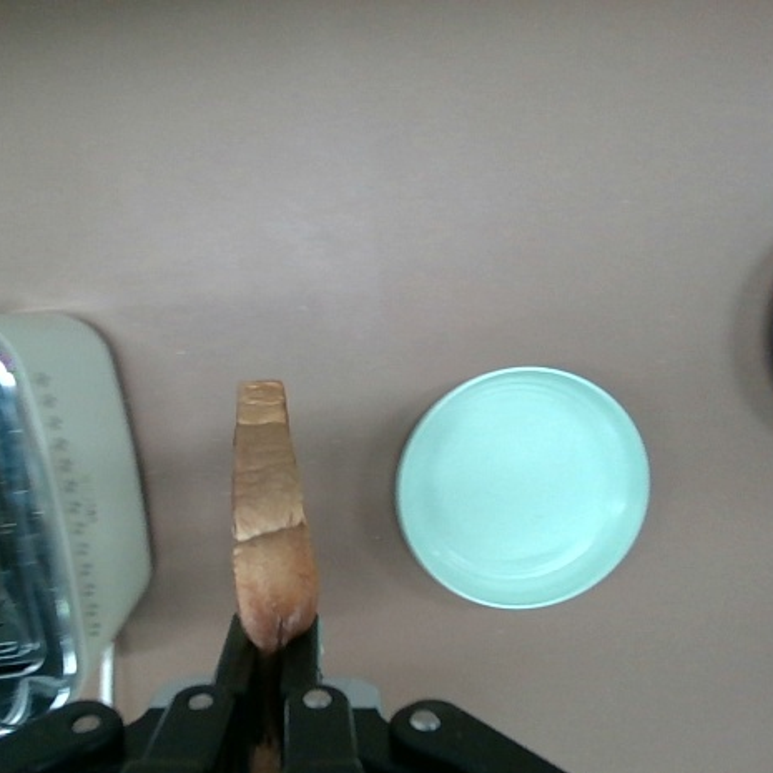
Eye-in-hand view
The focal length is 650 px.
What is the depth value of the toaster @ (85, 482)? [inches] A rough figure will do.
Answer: approximately 16 in
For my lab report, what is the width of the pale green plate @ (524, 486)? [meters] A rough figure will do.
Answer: approximately 0.20 m
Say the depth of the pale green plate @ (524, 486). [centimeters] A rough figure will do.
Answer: approximately 53 cm
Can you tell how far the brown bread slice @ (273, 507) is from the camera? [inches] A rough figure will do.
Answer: approximately 6 in
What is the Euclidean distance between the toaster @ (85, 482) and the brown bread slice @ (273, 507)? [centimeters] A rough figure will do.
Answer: approximately 29 cm
